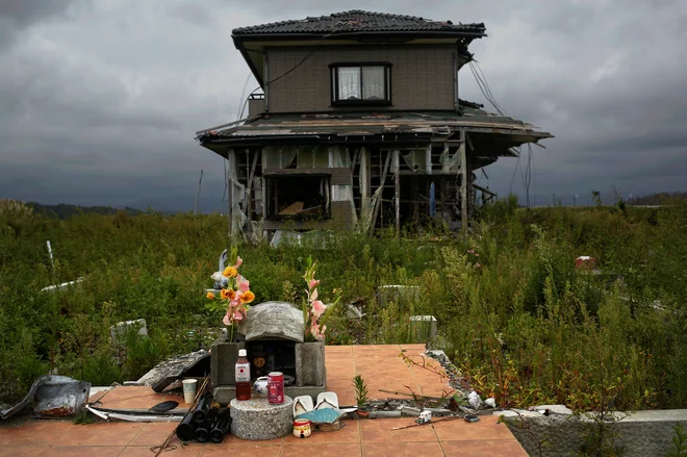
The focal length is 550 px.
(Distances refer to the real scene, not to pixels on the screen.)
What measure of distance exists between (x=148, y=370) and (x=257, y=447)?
2.68 m

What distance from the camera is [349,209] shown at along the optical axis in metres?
15.5

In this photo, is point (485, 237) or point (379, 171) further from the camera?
point (379, 171)

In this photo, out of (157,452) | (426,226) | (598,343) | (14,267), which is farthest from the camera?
(426,226)

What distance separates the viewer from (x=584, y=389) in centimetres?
487

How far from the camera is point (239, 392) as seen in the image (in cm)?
439

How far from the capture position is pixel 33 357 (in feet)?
17.9

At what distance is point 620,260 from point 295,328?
20.5ft

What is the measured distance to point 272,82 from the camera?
17.2 metres

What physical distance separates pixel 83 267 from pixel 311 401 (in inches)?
382

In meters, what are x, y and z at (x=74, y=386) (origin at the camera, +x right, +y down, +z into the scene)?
(-2.31, 1.36, 4.71)

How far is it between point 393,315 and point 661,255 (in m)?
3.51

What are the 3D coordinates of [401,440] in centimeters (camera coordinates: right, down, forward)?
(43, 158, 408)

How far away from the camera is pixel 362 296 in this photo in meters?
9.36

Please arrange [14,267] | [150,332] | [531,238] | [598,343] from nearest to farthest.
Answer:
[598,343], [150,332], [14,267], [531,238]

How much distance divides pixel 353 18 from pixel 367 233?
774 cm

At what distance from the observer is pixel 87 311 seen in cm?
827

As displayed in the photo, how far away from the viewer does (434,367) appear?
18.1 ft

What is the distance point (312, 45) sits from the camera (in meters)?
17.0

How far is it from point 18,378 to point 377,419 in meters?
3.46

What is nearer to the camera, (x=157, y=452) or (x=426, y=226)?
(x=157, y=452)

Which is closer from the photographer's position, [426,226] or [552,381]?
[552,381]

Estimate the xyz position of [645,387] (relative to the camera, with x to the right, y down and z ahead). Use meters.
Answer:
(2.80, 1.47, 5.08)
